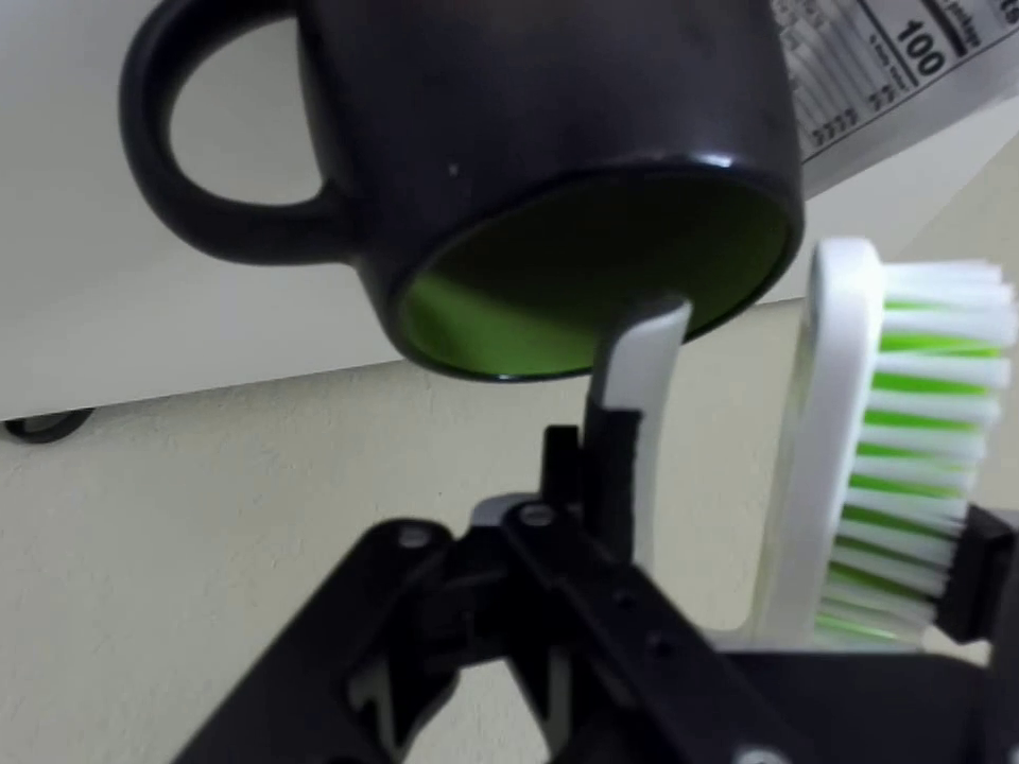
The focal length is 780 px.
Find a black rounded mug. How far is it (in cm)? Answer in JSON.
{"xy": [549, 97], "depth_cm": 12.8}
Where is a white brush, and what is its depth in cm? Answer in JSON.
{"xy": [862, 457], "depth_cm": 12.9}
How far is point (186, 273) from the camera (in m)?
0.308
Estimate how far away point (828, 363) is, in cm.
12.2
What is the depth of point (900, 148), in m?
0.213
